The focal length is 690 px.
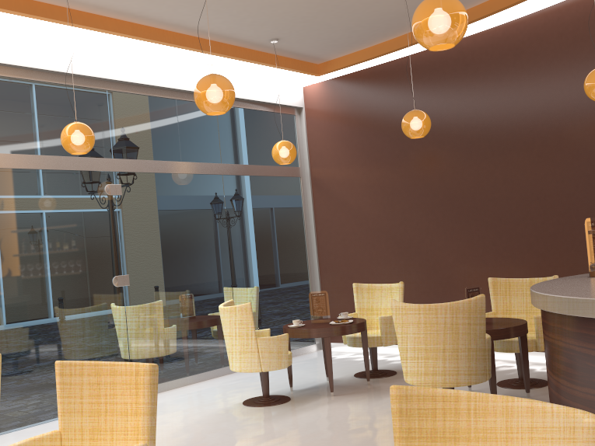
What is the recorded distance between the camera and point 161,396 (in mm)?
7455

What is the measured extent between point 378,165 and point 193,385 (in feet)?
12.2

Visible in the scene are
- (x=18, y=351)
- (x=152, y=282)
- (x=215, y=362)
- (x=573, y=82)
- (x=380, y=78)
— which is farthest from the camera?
(x=380, y=78)

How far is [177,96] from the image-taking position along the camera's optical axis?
27.2 ft

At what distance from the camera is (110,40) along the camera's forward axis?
736cm

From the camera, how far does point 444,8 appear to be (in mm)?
3653

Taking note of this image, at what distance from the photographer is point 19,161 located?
21.8 ft

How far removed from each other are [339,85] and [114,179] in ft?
11.9

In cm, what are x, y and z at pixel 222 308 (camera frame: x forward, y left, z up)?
(663, 73, -83)

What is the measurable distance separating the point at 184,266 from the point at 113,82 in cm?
226

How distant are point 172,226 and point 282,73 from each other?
2804 mm

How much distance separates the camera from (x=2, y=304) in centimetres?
639

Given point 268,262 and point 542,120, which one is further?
point 268,262

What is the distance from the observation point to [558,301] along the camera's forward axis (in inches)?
150

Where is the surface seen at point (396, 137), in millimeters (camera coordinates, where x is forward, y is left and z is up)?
(9016, -1277, 1102)

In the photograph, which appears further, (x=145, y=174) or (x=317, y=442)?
(x=145, y=174)

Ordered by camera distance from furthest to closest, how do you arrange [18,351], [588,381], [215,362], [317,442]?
[215,362] → [18,351] → [317,442] → [588,381]

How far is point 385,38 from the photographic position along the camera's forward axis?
28.6 feet

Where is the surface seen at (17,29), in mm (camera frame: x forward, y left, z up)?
(6687, 2739, 1890)

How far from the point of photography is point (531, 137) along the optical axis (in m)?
7.69

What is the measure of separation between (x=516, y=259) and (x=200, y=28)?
14.4 feet

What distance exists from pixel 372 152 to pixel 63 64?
13.6 ft

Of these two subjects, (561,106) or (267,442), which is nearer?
(267,442)
